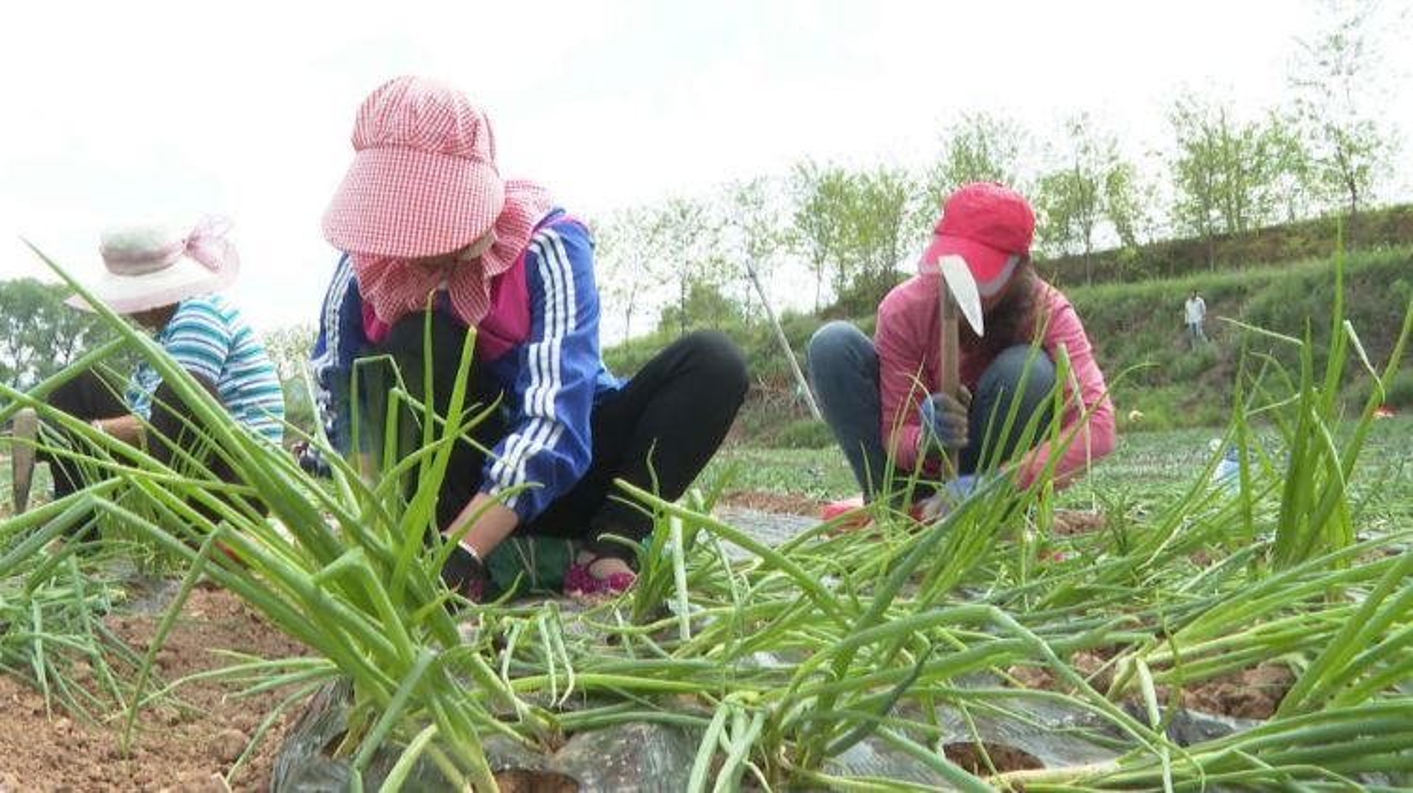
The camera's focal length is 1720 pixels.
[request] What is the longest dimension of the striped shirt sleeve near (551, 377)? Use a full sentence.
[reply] The true length of the striped shirt sleeve near (551, 377), not its pixel size, is 0.50 metres.
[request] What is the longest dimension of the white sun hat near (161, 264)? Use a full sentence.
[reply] The true length of the white sun hat near (161, 264), not its pixel size, is 0.39 metres.
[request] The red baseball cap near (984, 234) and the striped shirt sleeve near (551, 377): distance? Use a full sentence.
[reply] The estimated distance from the striped shirt sleeve near (551, 377) to the red baseball cap near (984, 234) is 1.06 metres.
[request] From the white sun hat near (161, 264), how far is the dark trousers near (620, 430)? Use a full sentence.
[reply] A string stretched from the white sun hat near (161, 264) to the dark trousers near (620, 430) would measure 1.25 metres.
